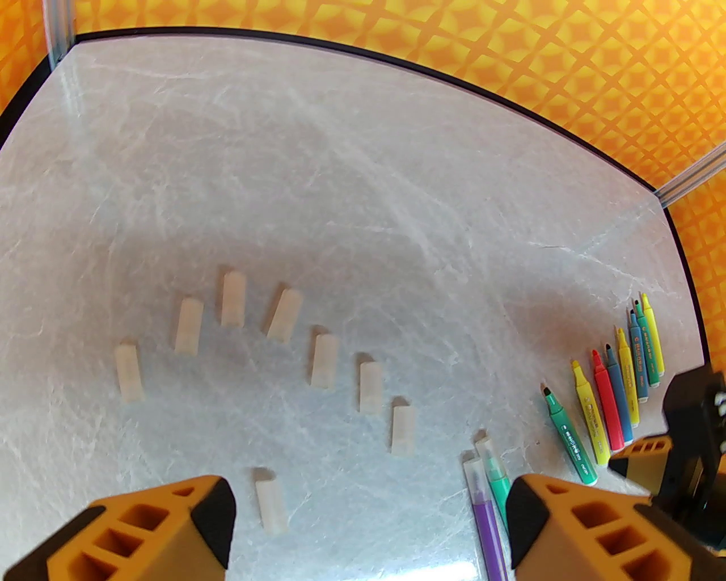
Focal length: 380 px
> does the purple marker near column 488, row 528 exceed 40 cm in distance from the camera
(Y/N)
N
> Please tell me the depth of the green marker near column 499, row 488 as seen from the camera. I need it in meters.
I'd say 0.261 m.
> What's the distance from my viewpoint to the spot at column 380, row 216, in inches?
12.5 in.
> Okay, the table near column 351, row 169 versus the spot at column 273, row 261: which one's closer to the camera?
The spot at column 273, row 261, it seems.
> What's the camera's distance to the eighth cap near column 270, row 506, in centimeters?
Estimated at 21.4 cm.
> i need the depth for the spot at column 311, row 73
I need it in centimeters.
Close to 35.7 cm.
